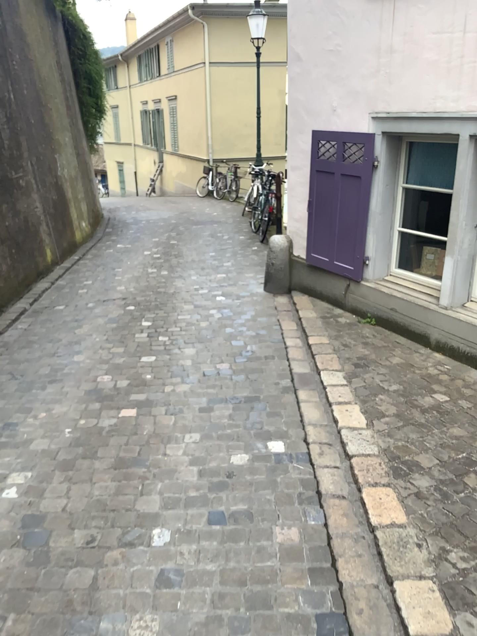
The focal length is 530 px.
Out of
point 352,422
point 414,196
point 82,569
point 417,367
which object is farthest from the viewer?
point 414,196

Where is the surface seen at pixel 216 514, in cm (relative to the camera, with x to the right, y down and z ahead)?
(-9, 84, 220)

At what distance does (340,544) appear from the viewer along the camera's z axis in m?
2.03

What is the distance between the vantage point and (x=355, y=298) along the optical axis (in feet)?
14.5

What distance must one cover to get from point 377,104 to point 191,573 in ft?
10.8

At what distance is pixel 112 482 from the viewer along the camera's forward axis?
241cm

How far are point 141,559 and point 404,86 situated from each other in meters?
3.27

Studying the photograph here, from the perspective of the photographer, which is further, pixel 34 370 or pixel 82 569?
pixel 34 370

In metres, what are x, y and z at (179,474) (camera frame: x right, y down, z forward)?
(-0.27, 0.76, 2.46)

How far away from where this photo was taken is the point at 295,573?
1.90m

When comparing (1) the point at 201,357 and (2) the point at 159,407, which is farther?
(1) the point at 201,357

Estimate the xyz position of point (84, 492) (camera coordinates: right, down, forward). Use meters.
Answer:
(-0.67, 0.80, 2.35)

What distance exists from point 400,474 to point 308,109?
11.0 feet

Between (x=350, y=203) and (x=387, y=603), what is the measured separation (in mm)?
3128

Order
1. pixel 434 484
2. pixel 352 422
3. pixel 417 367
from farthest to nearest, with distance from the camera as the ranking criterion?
1. pixel 417 367
2. pixel 352 422
3. pixel 434 484

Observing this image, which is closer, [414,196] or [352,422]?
[352,422]

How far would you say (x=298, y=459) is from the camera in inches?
101

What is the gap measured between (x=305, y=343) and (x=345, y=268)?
2.86 feet

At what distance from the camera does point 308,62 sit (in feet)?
14.8

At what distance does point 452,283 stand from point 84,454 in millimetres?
2691

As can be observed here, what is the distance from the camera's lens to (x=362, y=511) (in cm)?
218

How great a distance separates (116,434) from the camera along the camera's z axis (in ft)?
9.22

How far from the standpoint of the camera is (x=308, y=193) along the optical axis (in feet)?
15.3
